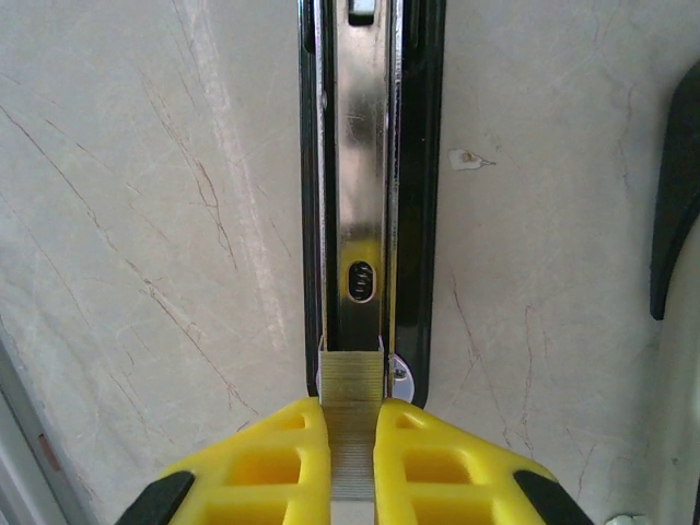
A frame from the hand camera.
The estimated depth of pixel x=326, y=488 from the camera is 6 centimetres.
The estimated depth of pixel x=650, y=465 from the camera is 12 centimetres.
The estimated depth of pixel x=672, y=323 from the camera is 10 centimetres.
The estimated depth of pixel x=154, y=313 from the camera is 14 centimetres.
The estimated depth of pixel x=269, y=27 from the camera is 11 centimetres.
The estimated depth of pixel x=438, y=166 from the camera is 11 centimetres.
